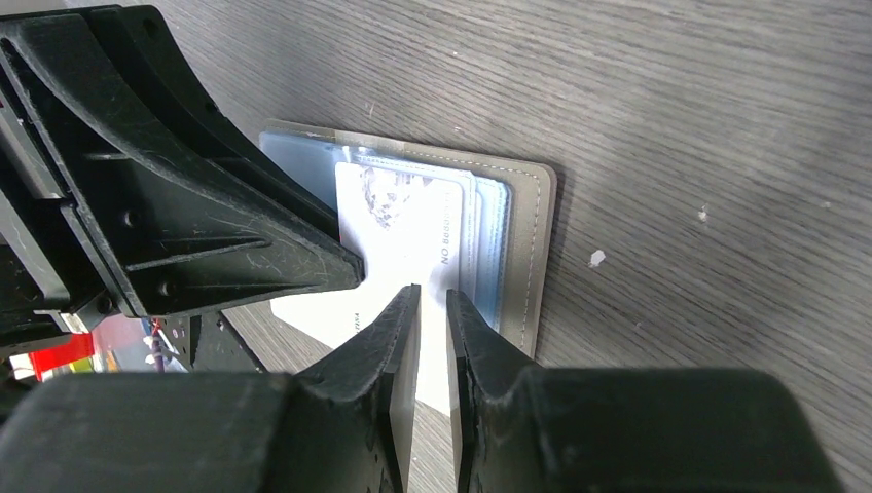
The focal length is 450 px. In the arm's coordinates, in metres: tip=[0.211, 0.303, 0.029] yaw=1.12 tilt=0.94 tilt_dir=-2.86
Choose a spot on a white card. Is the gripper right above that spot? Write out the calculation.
White card: pixel (401, 207)
Going straight down, the gripper lands at: (440, 294)
Offset right in the image ≈ -0.015 m
Offset up in the image ≈ 0.029 m
Image right, in the arm's axes = (cos(yaw), sin(yaw)) = (cos(1.12), sin(1.12)) = (0.436, 0.900)
Image up, in the arm's axes = (-sin(yaw), cos(yaw)) = (-0.900, 0.436)
Move = offset right * image right + offset up * image up = -0.015 * (0.436, 0.900) + 0.029 * (-0.900, 0.436) = (-0.033, -0.001) m
Goal = tip + move = (0.211, 0.303) + (-0.033, -0.001) = (0.178, 0.302) m
Distance to move = sqrt((-0.033)^2 + (-0.001)^2) = 0.033 m
Lined up (within 0.02 m)? 0.033 >= 0.02, so no
